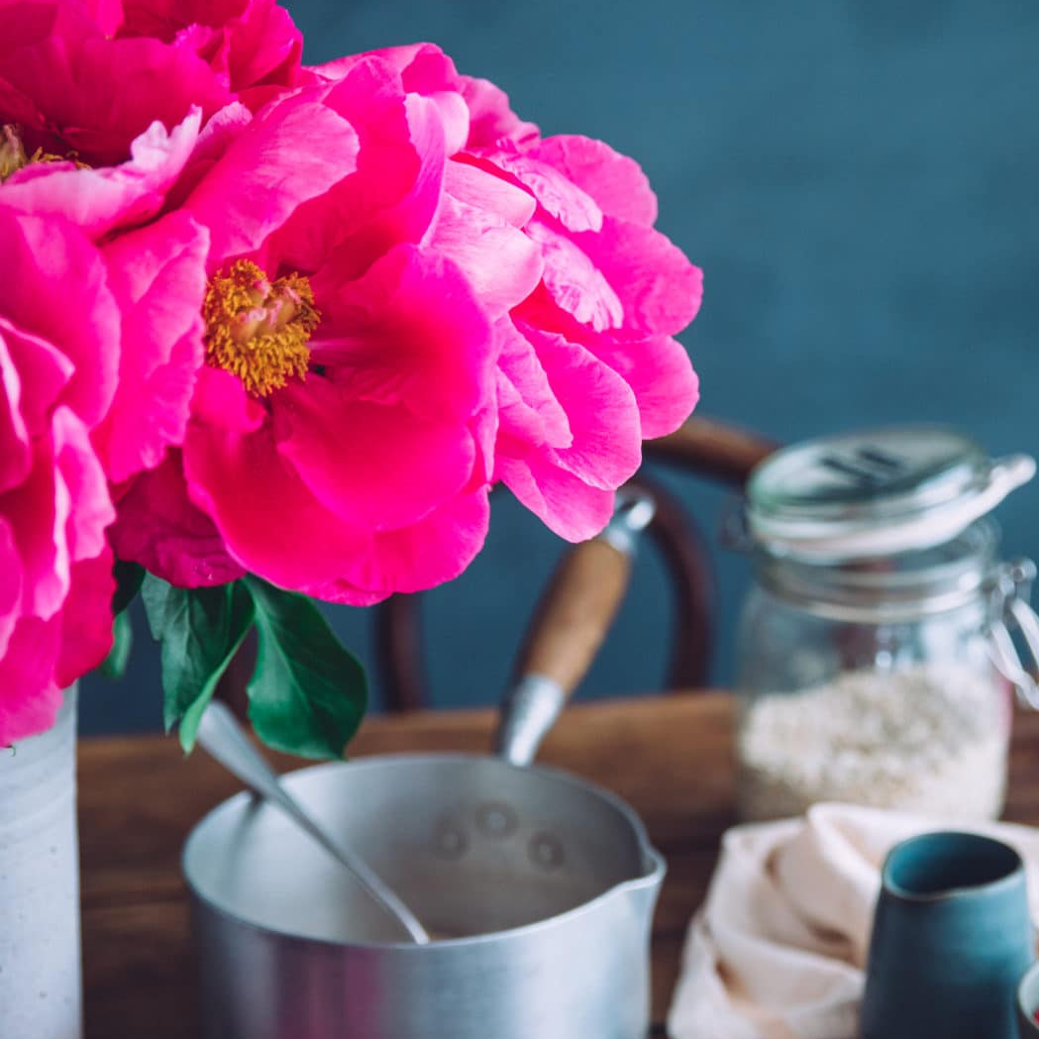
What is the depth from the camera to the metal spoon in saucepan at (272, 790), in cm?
88.4
